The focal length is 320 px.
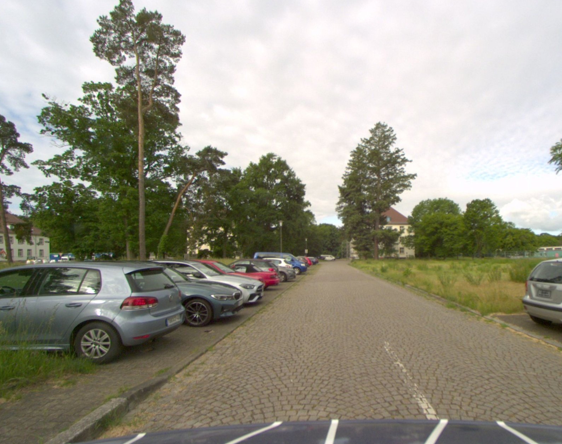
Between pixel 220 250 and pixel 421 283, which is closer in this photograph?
pixel 421 283

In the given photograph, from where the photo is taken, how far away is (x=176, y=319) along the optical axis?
5.97m

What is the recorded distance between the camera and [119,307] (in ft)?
16.5

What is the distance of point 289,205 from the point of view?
254 feet

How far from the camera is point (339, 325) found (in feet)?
24.4

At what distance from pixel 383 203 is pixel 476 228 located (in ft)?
58.5

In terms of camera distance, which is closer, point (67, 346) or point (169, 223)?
point (67, 346)

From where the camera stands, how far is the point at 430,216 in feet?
232

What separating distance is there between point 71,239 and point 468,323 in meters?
79.7

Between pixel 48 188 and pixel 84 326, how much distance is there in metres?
79.0

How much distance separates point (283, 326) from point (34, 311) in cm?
447

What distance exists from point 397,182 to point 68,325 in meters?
65.0

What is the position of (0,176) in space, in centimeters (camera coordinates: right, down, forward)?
(-3748, -563, 5274)

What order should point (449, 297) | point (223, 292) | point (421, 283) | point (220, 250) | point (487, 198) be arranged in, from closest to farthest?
point (223, 292)
point (449, 297)
point (421, 283)
point (487, 198)
point (220, 250)

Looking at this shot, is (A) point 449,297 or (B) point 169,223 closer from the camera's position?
(A) point 449,297

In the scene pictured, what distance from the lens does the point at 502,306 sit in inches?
305

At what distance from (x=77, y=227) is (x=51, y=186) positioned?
903 centimetres

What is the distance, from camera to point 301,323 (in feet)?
25.5

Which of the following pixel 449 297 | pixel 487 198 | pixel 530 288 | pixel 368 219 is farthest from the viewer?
pixel 368 219

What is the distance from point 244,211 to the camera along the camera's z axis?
80.3 m

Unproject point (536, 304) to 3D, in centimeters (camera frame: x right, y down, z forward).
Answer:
(493, 156, 532)

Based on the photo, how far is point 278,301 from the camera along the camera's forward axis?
12.4 metres

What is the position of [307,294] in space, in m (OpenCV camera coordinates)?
(1.27, 3.20, 14.01)
